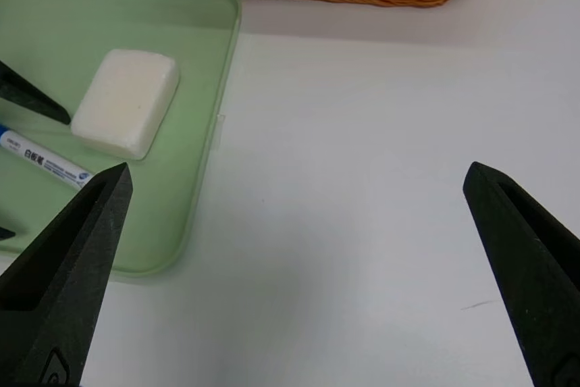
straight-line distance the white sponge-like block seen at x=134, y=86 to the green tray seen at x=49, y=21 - 14.7 centimetres.
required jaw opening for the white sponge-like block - 6.1 centimetres.
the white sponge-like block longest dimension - 8.7 centimetres.
